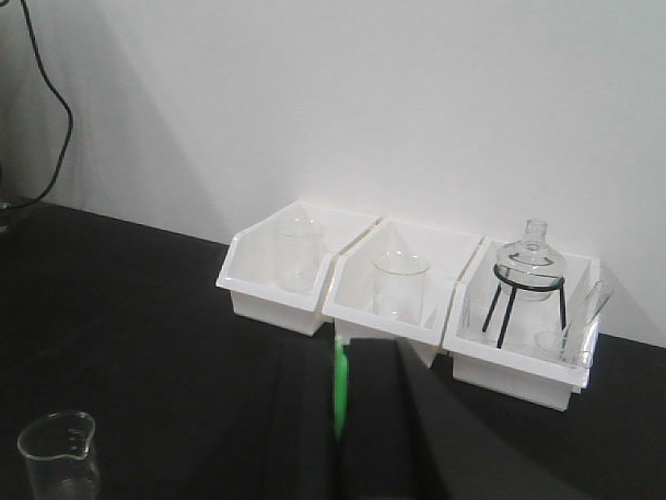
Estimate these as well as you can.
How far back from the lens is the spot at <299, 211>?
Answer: approx. 89.6 cm
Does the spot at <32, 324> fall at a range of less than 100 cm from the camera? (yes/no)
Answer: yes
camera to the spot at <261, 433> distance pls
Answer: approx. 8.2 cm
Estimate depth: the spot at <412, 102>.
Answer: approx. 78.2 cm
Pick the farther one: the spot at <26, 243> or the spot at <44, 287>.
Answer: the spot at <26, 243>
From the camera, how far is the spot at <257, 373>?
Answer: approx. 65.6 cm
